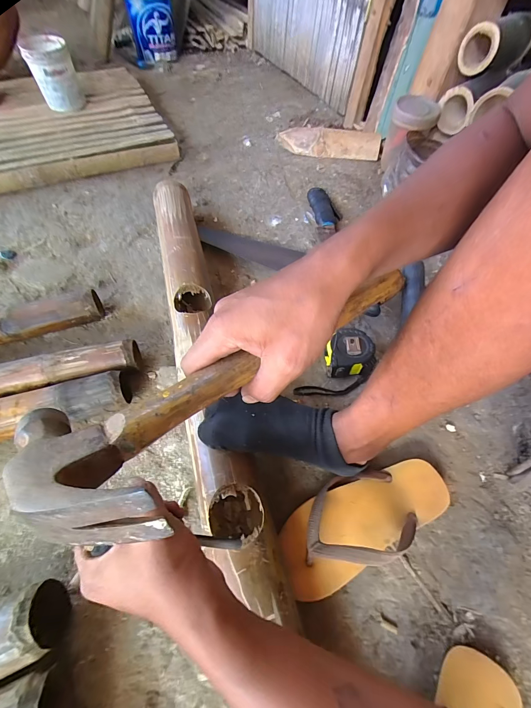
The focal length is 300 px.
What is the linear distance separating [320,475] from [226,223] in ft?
1.859

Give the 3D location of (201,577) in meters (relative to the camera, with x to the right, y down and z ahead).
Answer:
(-0.044, 0.155, 0.211)

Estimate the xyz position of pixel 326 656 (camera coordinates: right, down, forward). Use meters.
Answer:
(0.039, 0.192, 0.192)

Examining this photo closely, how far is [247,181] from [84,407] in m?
0.674

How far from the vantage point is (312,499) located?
1.301 ft

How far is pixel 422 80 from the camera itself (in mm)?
782

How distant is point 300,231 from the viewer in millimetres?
703

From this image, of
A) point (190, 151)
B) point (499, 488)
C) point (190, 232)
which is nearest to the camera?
point (499, 488)

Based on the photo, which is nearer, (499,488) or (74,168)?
(499,488)

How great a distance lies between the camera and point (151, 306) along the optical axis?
0.579 meters

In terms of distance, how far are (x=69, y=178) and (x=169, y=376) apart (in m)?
0.662

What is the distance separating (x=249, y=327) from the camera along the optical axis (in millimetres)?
194

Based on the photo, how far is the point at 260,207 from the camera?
0.746m

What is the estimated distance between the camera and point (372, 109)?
2.879ft

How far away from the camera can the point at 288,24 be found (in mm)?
1080

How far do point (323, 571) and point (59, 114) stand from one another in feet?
4.126

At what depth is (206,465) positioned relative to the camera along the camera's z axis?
0.350 m

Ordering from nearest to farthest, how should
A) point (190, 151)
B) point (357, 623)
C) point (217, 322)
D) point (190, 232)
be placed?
1. point (217, 322)
2. point (357, 623)
3. point (190, 232)
4. point (190, 151)

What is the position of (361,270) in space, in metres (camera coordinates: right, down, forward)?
(0.064, -0.055, 0.201)

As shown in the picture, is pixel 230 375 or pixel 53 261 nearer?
pixel 230 375

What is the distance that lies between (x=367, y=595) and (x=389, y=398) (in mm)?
252

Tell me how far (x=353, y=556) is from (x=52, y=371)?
46.9 cm

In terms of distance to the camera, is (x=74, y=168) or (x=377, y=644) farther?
(x=74, y=168)
